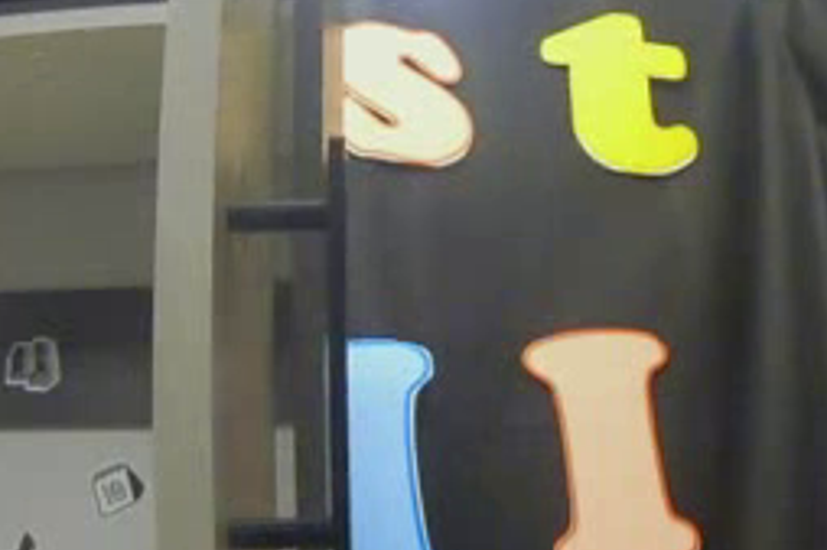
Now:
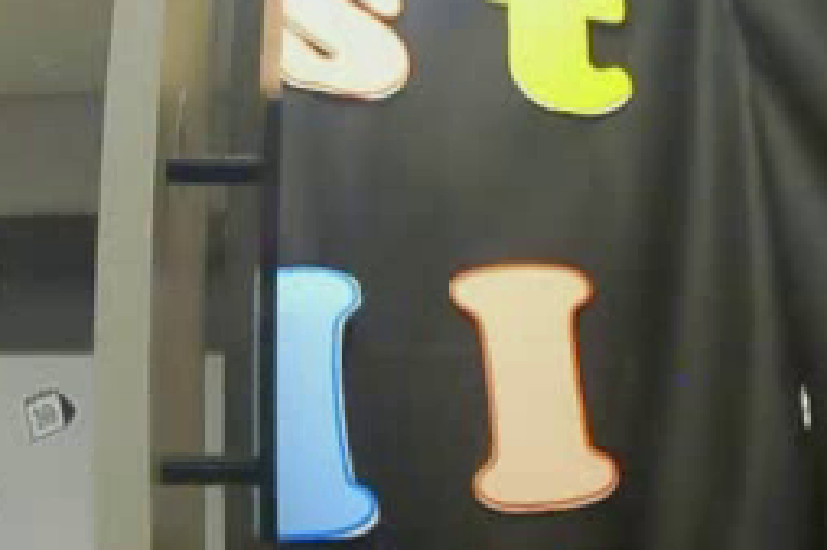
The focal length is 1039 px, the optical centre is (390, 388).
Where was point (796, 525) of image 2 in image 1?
out of view
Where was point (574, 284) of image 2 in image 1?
[649, 348]
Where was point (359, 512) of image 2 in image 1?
out of view
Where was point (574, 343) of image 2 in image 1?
[651, 407]
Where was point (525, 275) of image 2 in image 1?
[599, 339]
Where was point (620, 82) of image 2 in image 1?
[685, 141]
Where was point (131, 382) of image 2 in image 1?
[193, 428]
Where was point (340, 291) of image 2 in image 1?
[411, 362]
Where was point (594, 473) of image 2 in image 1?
[676, 539]
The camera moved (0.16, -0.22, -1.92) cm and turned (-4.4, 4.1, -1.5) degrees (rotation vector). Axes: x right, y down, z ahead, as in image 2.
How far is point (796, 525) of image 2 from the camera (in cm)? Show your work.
In image 1: out of view, so can't triangulate
Depth by eye ≈ 116.5 cm
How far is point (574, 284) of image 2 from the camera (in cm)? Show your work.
In image 1: (649, 348)
Lens distortion: too large to triangulate
Depth by eye ≈ 118.3 cm
